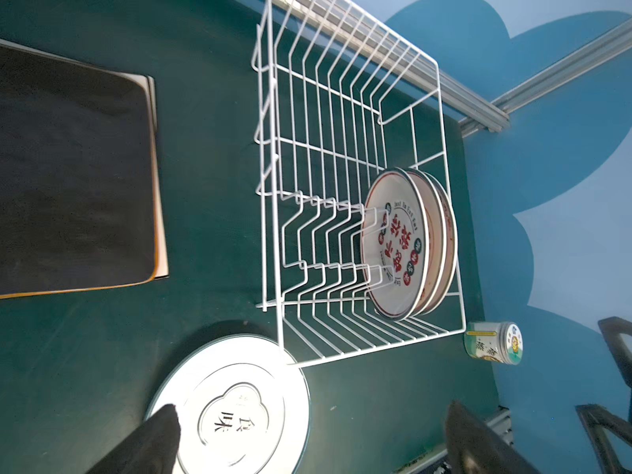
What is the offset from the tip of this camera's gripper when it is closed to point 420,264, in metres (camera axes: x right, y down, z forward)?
(0.131, -0.027, 0.238)

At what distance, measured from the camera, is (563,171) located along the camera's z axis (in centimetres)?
62.6

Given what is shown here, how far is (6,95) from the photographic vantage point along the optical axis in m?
0.236

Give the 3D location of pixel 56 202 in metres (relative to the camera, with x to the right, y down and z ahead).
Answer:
(-0.233, -0.028, 0.236)

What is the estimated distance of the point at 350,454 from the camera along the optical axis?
0.389 m

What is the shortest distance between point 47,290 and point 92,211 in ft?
0.241

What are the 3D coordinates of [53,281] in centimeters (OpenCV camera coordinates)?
(-22.8, 3.6, 22.2)

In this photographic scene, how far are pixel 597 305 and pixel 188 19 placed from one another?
88.2 cm

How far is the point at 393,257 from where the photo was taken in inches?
15.53

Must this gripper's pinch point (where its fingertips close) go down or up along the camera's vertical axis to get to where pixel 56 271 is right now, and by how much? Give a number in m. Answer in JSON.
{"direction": "up", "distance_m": 0.032}

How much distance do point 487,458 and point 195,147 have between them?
38.3 centimetres

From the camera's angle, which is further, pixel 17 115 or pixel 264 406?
pixel 264 406

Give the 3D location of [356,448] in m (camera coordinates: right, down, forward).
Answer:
(0.065, 0.316, 0.396)

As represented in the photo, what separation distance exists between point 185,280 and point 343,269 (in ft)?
0.789

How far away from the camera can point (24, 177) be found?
22.9 centimetres

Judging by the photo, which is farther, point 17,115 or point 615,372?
point 615,372

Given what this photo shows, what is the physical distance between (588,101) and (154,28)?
0.819 meters

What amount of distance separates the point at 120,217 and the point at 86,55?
0.185 m

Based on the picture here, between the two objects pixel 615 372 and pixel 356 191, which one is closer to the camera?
pixel 356 191

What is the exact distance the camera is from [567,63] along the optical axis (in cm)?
61.8

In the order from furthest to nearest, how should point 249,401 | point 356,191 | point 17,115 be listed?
1. point 356,191
2. point 249,401
3. point 17,115

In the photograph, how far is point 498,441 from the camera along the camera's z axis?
6.7 centimetres

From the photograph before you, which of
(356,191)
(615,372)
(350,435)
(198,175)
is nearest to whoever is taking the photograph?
(198,175)

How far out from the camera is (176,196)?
1.067 feet

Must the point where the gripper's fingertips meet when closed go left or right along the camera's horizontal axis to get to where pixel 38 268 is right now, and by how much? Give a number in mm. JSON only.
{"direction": "left", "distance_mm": 234}

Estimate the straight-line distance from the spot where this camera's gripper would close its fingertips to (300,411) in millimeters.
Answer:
298

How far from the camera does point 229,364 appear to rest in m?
0.306
